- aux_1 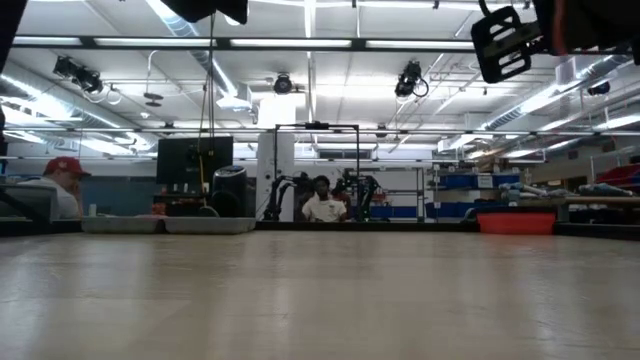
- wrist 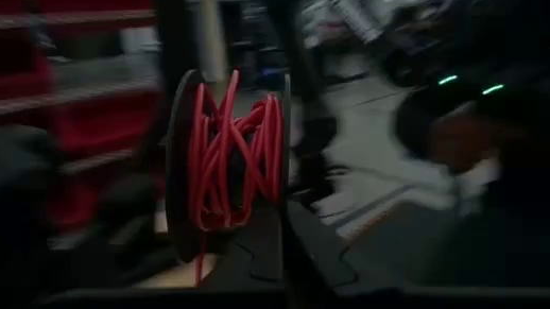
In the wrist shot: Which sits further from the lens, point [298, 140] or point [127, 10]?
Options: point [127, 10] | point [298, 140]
point [127, 10]
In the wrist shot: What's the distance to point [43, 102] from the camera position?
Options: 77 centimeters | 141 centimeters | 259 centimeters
141 centimeters
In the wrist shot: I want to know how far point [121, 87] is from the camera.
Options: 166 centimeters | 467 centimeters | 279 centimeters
166 centimeters
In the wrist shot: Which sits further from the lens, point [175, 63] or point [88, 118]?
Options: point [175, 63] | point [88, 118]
point [88, 118]
